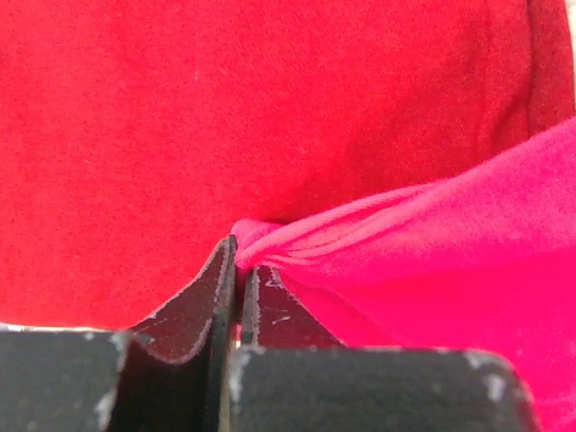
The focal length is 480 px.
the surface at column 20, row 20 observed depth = 229 mm.
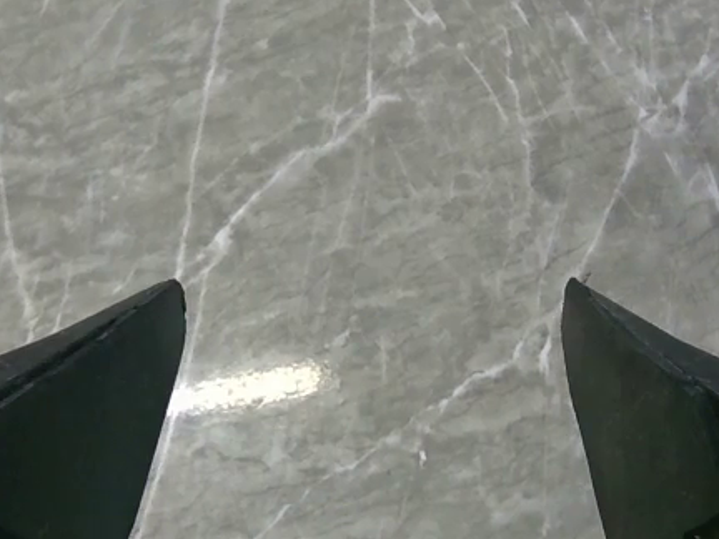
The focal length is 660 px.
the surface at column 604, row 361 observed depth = 117 mm.
